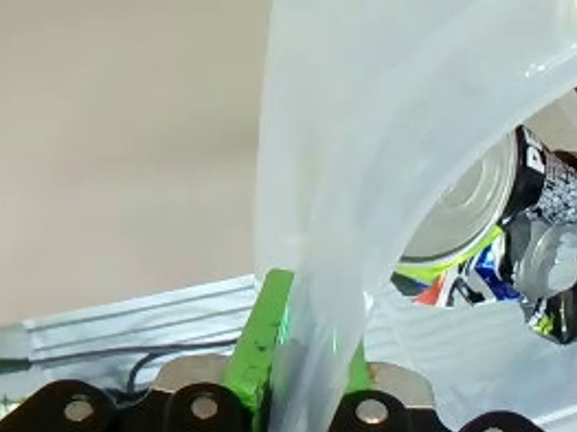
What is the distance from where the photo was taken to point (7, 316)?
40.1 centimetres

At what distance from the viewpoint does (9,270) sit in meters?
0.378

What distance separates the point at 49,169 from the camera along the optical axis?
0.341 metres

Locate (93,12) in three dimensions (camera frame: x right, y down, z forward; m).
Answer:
(-0.075, -0.078, 0.294)

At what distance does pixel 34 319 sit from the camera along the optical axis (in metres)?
0.411

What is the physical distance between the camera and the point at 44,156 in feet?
1.099

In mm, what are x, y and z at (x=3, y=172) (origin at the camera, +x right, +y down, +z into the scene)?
(-125, -18, 333)

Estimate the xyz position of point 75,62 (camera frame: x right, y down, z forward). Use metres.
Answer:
(-0.085, -0.061, 0.306)

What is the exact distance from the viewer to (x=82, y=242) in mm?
379

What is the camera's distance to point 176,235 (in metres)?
0.399

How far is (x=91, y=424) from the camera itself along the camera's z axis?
0.352 feet

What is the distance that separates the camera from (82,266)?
1.287 ft
